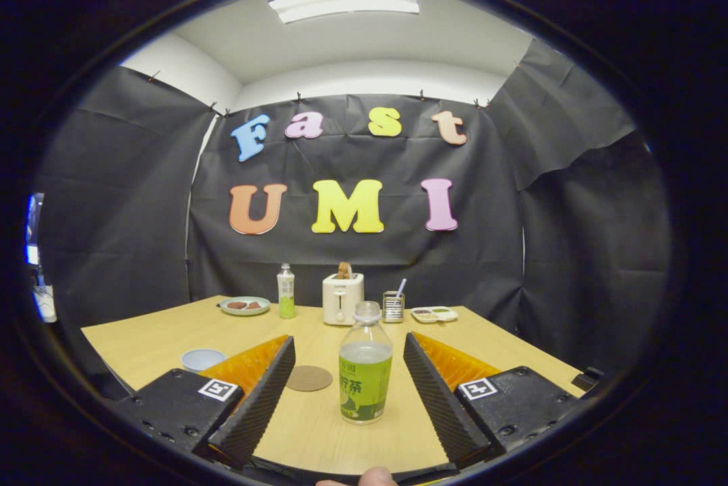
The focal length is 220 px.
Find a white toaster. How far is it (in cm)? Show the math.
Location: (342, 298)
Edge pixels: (322, 299), (363, 299)
Apparent span = 363 - 322 = 41 px
Real span ≈ 12.4 cm
Depth = focal length · real span / apparent span = 220 · 12.4 / 41 = 66.5 cm
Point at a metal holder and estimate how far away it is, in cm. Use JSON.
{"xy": [393, 306], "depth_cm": 66.4}
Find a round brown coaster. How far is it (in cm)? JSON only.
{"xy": [310, 379], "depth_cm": 31.2}
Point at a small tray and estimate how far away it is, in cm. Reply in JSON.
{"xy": [434, 313], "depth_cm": 64.5}
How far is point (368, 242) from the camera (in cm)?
93.3
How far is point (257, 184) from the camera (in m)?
1.00
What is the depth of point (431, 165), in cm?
92.5
